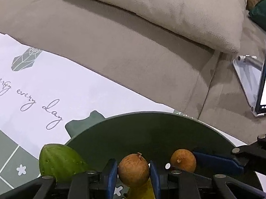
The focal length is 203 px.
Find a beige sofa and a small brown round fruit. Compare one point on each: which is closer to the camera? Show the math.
Beige sofa: at (107, 43), depth ~ 33.8 cm
Small brown round fruit: at (133, 170), depth ~ 14.3 cm
Comparison: 14.3 < 33.8
Closer to the camera: small brown round fruit
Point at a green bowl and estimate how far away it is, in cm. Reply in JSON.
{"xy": [148, 130], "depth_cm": 18.9}
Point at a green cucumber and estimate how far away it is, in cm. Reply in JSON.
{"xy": [59, 161], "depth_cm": 11.9}
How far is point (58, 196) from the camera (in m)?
0.090
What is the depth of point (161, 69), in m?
0.329
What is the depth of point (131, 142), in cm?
19.6
